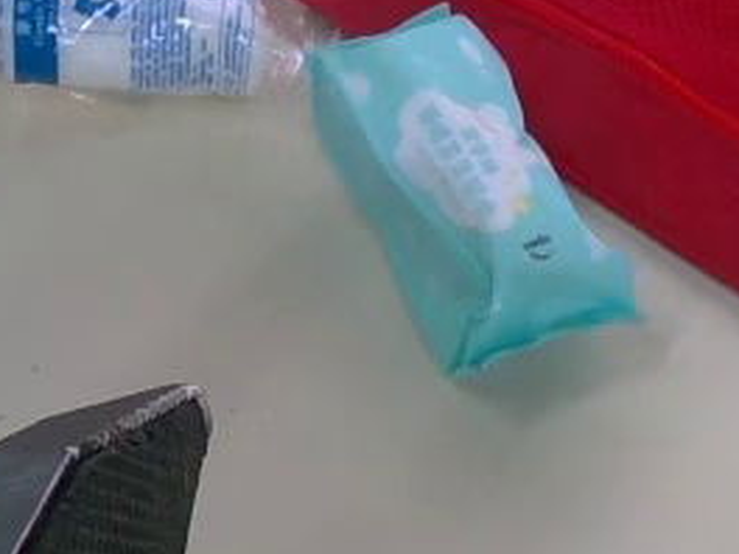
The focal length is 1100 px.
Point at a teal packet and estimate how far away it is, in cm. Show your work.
Position in the image: (496, 258)
Edges: (379, 234), (542, 152)
Size in pixels = sqrt((542 - 379)^2 + (234 - 152)^2) = 182 px
Physical size ≈ 4.1 cm
Depth = focal length * physical size / size in pixels = 1100 * 4.1 / 182 = 24.8 cm
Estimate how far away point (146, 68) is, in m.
0.27
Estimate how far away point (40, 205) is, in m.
0.27
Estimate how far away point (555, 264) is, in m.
0.23
